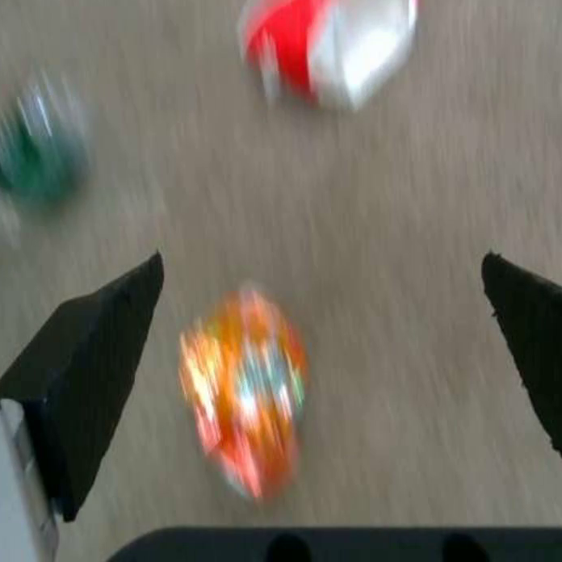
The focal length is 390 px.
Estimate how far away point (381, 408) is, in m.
0.28
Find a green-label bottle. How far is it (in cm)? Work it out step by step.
Pixel: (35, 154)
Edge pixels: (6, 194), (78, 97)
Size in pixels = √((78 − 6)² + (194 − 97)²) = 121 px
True size ≈ 11.4 cm
Depth = focal length × true size ÷ size in pixels = 390 × 11.4 ÷ 121 = 36.7 cm
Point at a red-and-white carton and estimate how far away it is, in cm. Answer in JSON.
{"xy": [328, 38], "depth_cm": 31.8}
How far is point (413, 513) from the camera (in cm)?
25.5
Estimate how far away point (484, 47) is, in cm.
33.0
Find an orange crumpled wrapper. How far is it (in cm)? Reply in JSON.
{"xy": [245, 387], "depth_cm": 24.6}
